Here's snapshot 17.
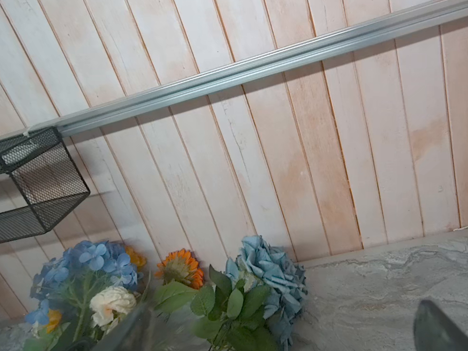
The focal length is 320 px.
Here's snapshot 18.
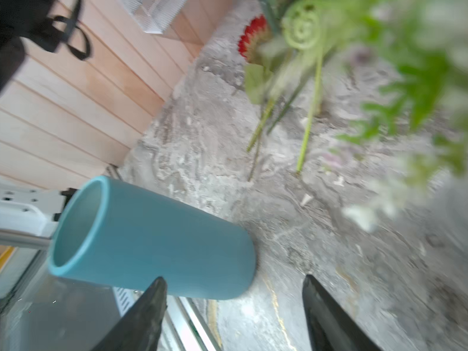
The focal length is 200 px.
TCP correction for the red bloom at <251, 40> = right by 0.04 m / up by 0.13 m
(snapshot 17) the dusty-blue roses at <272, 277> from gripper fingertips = 0.42 m
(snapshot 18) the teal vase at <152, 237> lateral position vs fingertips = left by 0.06 m
